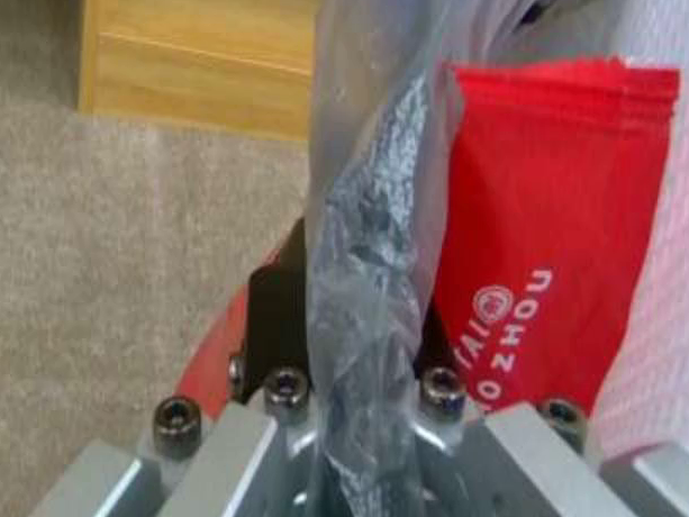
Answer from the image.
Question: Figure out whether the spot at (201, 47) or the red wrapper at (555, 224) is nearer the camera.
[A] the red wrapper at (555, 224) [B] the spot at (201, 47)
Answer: [A] the red wrapper at (555, 224)

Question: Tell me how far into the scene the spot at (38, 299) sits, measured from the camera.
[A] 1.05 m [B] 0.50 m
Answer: [B] 0.50 m

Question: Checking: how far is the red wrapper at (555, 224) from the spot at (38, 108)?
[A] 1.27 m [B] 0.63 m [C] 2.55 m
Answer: [B] 0.63 m

